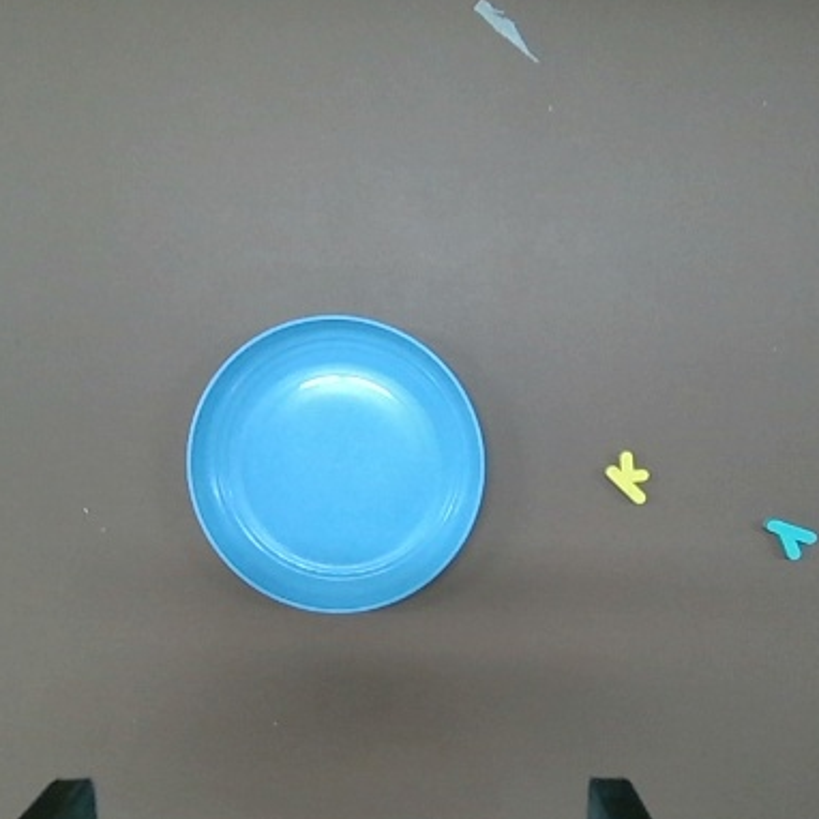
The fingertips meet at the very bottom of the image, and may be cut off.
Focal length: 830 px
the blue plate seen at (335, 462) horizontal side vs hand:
left
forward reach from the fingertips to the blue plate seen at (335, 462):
41 centimeters
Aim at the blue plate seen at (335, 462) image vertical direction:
up
